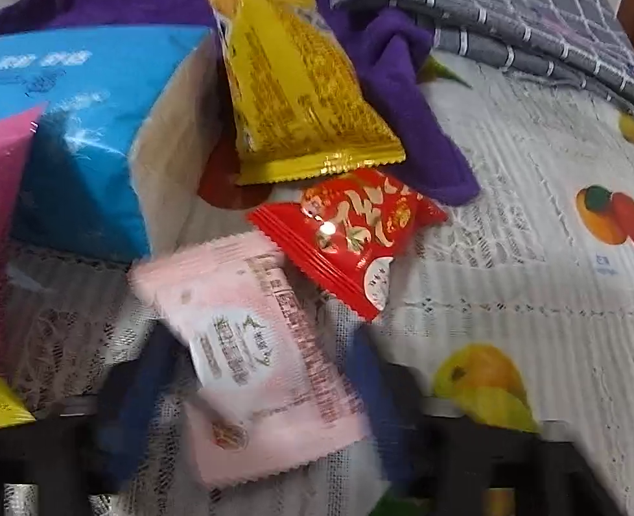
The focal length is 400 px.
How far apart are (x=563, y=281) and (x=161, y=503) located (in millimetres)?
177

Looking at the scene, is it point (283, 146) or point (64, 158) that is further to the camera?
point (283, 146)

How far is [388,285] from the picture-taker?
5.76 inches

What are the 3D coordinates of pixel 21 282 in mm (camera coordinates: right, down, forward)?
(-113, 12, 124)

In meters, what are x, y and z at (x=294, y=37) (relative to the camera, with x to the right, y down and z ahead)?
(-0.005, -0.070, 0.114)

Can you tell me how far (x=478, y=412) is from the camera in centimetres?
12.0

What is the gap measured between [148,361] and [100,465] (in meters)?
0.032

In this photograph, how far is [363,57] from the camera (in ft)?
0.753

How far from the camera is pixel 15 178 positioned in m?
0.085

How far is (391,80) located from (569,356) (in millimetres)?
140

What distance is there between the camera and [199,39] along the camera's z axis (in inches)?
5.26

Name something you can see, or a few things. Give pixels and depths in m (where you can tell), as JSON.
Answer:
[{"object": "yellow packet", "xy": [299, 91], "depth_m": 0.121}, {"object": "lace bedcover", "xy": [577, 305]}, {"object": "red packet", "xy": [351, 233], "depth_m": 0.132}, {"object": "blue tissue box", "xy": [52, 113], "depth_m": 0.096}, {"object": "pale pink packet", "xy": [253, 363], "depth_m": 0.108}]

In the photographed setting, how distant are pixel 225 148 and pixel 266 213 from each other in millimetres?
60

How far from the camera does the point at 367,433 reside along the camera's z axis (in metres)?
0.107

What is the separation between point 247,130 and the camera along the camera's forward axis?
0.138 metres

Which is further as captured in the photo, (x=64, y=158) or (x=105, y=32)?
(x=105, y=32)

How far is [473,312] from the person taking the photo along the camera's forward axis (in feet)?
0.470
